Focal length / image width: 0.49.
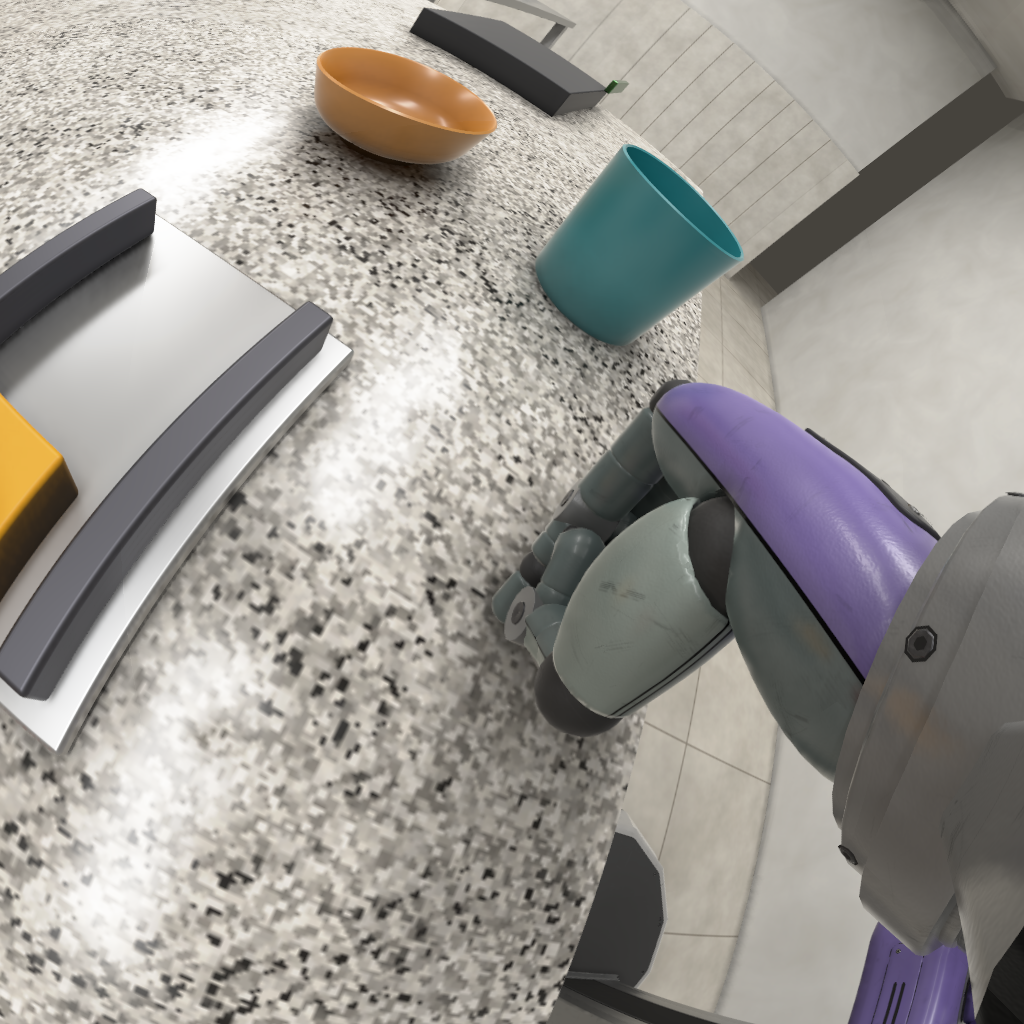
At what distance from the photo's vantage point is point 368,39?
33.1 cm

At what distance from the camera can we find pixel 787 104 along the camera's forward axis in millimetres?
2343

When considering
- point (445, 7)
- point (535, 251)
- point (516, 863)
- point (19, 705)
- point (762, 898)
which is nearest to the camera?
point (19, 705)

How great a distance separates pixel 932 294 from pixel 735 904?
3.204 m

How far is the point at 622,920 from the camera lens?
0.755 m

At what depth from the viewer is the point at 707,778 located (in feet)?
4.446

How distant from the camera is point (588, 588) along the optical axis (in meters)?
0.092

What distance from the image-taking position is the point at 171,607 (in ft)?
0.363

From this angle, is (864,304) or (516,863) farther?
(864,304)

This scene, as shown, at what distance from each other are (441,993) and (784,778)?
1.916 metres

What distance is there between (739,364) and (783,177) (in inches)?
67.90

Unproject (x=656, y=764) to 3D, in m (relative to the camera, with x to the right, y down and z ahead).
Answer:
(0.417, 0.729, 1.272)

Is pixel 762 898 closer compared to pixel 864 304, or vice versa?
pixel 762 898

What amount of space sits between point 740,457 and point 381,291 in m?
0.174

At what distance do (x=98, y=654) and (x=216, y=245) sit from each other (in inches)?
6.35

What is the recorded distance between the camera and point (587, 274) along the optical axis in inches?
9.38

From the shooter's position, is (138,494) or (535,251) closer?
(138,494)

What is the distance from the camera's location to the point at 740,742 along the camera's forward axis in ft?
4.926

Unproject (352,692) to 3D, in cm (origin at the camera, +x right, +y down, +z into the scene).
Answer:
(-4.5, 5.1, 13.0)

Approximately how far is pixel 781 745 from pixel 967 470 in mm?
1354

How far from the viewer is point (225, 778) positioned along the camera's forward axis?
0.332 feet

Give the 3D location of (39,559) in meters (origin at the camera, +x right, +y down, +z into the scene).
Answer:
(-0.121, 0.012, 0.086)

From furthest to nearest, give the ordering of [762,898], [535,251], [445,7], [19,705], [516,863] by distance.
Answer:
[445,7] > [762,898] > [535,251] > [516,863] > [19,705]
